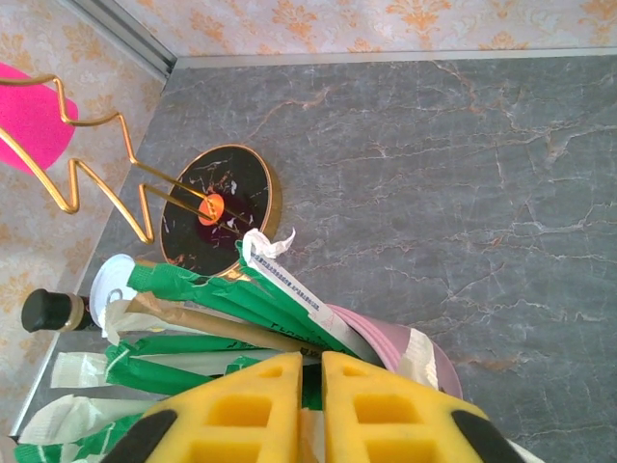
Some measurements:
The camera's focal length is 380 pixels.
Length of the straight line joining the spot at pixel <442, 434> and the spot at pixel <218, 391>?
[A] 4.0 cm
[B] 1.9 cm
A
Determine whether the spot at pixel <585, 304> or the spot at pixel <205, 252> is closer to the camera.
[A] the spot at pixel <585, 304>
[B] the spot at pixel <205, 252>
A
Between the spot at pixel <454, 330> and the spot at pixel <455, 204>, what's the distance?
[A] 2.3 cm
[B] 4.8 cm
[C] 10.0 cm
C
Could you estimate how far the spot at pixel <455, 204> is from the camera?
[A] 44.8 cm
[B] 30.8 cm
B
What is the distance between the camera and the spot at pixel <454, 330>?
[A] 16.2 cm
[B] 28.0 cm
[C] 83.9 cm
[D] 48.5 cm
B
